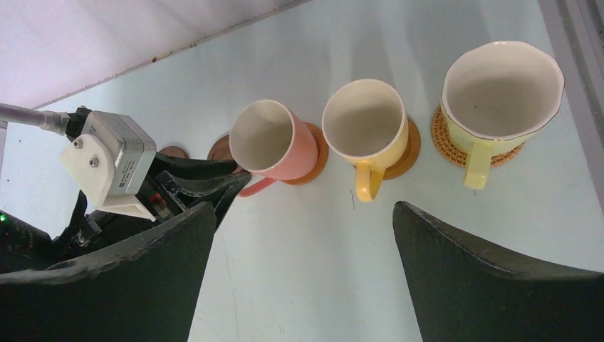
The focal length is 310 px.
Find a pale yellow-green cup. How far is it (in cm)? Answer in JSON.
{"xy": [498, 89], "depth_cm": 29.2}
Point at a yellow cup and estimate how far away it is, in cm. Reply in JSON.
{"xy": [367, 129], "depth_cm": 37.1}
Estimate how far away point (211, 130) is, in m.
0.504
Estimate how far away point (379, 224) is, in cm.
37.4
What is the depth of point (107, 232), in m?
0.240
